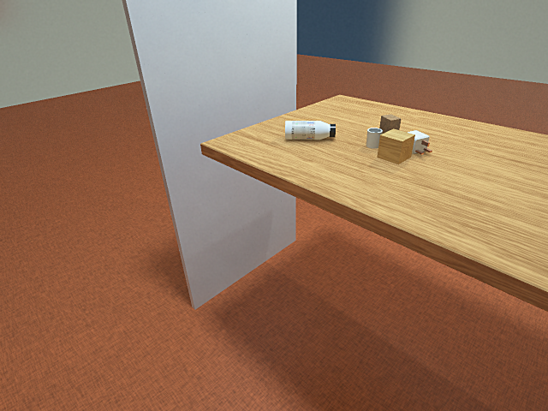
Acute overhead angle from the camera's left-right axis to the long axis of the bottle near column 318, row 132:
6 deg
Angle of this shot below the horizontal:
32 deg
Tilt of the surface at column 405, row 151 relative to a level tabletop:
90 deg
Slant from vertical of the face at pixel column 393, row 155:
0 deg
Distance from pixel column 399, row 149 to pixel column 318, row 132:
0.189 m
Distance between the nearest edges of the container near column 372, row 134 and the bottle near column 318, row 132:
0.069 m
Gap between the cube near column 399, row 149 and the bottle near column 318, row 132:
0.117 m
